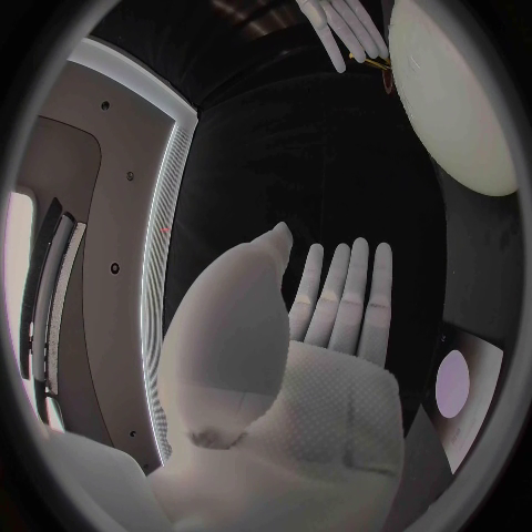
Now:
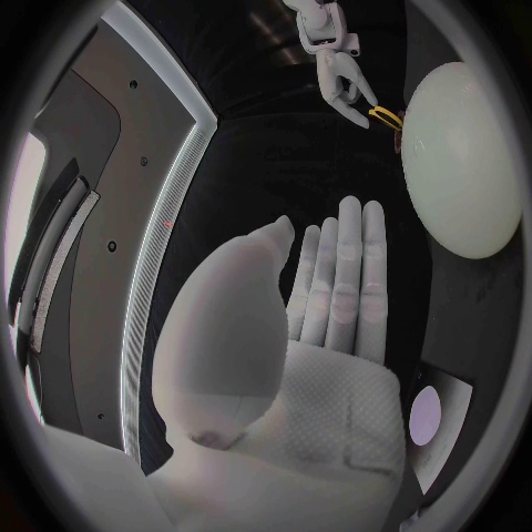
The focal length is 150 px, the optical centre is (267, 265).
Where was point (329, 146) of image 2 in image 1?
[315, 108]
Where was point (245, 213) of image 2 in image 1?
[239, 198]
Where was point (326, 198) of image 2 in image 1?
[320, 164]
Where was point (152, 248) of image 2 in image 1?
[154, 258]
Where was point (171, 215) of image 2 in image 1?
[167, 220]
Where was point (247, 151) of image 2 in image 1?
[232, 134]
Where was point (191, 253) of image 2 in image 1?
[192, 252]
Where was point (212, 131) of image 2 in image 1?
[193, 125]
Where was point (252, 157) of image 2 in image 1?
[237, 140]
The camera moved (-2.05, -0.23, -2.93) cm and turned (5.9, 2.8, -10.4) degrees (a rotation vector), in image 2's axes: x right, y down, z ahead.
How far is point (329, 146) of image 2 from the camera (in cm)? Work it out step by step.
Match in image 1: (315, 108)
Lens distortion: too large to triangulate
Depth by eye ≈ 72.0 cm
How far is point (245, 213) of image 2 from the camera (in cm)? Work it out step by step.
Match in image 1: (239, 198)
Lens distortion: too large to triangulate
Depth by eye ≈ 90.2 cm
